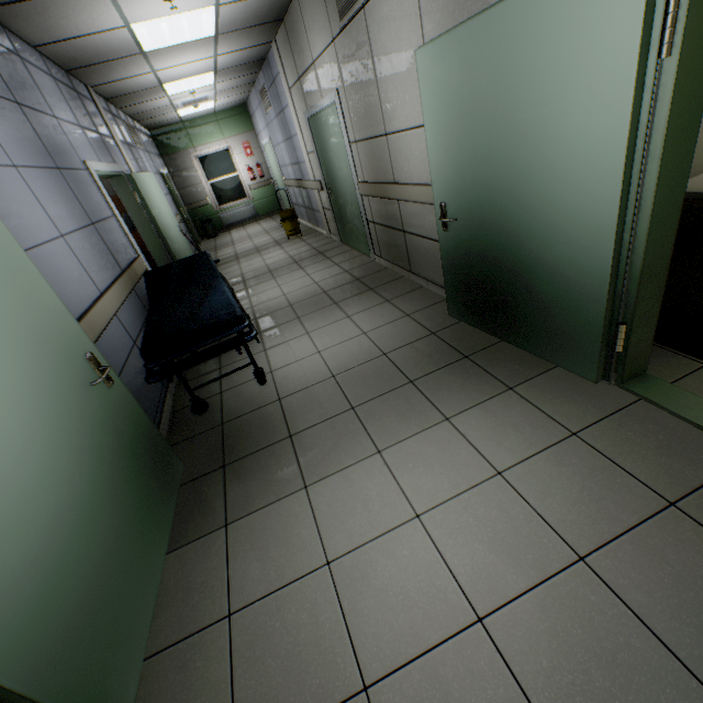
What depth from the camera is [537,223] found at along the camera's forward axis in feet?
6.81

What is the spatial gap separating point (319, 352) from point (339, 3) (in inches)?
135

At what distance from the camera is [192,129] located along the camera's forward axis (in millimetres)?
10758

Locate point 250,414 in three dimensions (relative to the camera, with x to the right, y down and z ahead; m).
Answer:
(-0.83, 0.52, 2.91)

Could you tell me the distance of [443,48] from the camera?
2.14 meters

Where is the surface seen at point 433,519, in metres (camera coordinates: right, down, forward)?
(0.41, 0.85, 1.78)

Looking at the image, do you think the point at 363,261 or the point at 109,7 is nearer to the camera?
the point at 109,7

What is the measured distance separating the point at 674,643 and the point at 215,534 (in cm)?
206

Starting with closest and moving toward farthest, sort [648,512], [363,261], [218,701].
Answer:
[218,701] < [648,512] < [363,261]

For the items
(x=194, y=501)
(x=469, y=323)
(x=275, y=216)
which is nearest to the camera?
(x=194, y=501)

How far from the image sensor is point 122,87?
5.81 m

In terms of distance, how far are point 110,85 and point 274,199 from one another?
6988 mm

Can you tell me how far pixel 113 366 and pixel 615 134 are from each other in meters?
3.30

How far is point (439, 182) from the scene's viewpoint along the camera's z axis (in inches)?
105

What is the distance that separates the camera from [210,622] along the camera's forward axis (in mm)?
1638

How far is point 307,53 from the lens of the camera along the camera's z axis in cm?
475

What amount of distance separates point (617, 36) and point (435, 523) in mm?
2228

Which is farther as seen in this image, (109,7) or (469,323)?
(109,7)

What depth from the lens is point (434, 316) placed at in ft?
11.5

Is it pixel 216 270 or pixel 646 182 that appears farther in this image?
pixel 216 270

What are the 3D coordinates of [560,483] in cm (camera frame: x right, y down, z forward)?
(105, 66, 176)

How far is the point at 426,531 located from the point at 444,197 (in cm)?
232

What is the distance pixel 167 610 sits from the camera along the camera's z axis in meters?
1.74
